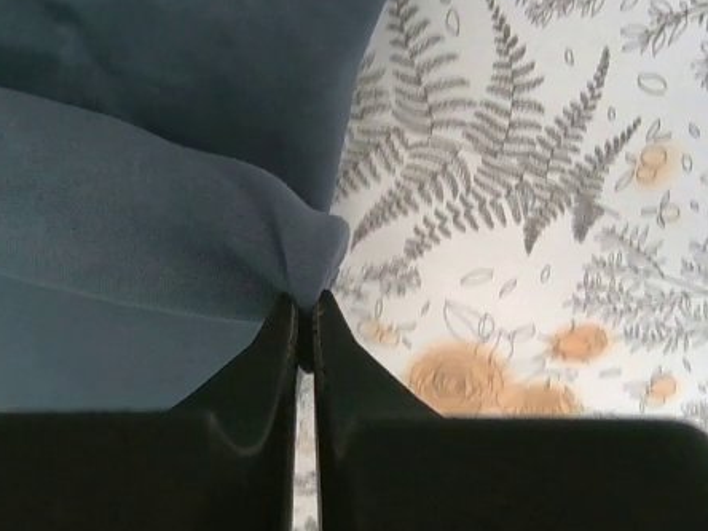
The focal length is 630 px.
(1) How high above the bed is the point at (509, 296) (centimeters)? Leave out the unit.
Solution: 0.0
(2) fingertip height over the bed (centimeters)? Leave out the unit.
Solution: 8.8
